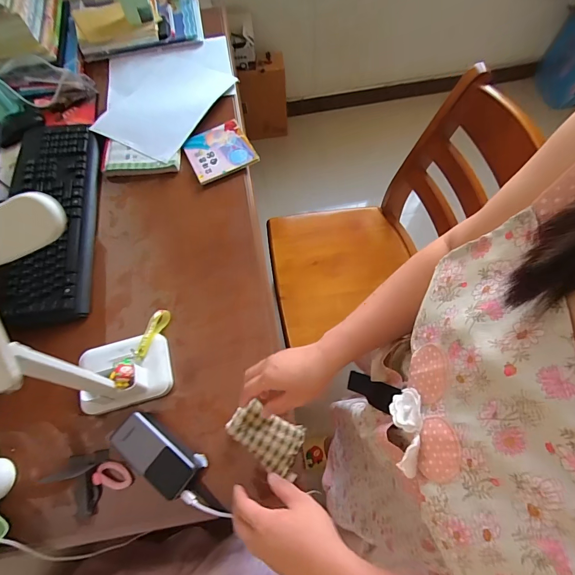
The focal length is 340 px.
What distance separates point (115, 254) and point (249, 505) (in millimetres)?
516

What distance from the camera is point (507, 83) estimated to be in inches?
66.99

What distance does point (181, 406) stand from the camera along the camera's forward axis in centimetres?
55.6

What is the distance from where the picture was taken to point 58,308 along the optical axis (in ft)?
1.992

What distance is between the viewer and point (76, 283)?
62.9cm

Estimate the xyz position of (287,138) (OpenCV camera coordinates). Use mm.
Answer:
(1, -807, 1865)

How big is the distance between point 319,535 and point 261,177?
6.167ft

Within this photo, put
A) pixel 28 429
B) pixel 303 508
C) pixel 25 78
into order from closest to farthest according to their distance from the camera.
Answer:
pixel 303 508, pixel 28 429, pixel 25 78

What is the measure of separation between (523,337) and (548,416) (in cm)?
4.7

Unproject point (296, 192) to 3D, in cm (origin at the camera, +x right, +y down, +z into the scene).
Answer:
(5.7, -60.5, 218.4)

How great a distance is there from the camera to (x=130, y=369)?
19.88 inches

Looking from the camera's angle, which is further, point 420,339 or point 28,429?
point 28,429

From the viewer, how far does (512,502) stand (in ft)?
0.663

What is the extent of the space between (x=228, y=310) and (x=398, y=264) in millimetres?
576

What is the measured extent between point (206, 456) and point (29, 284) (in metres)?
0.448

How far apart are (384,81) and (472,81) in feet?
3.921

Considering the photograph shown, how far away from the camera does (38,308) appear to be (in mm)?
605

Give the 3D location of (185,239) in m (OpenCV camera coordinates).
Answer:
(-0.206, -0.097, 0.692)

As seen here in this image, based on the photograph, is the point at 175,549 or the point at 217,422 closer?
the point at 217,422

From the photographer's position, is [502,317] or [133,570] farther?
[133,570]

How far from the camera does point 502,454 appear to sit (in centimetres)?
20.8

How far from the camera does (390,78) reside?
65.84 inches

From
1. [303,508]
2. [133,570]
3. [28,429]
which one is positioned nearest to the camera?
[303,508]
